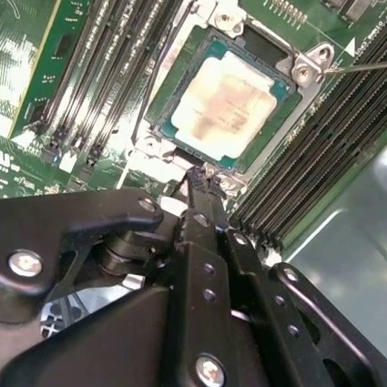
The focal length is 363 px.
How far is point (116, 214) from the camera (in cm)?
10.2
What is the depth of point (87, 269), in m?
0.106
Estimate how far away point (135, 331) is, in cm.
7.1
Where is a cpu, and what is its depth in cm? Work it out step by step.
Pixel: (225, 95)
Edge pixels: (198, 150), (250, 65)
Size in pixels = sqrt((250 - 198)^2 + (150 - 65)^2) = 100 px
Actual size: about 4.8 cm
Depth = focal length * actual size / size in pixels = 363 * 4.8 / 100 = 17.4 cm
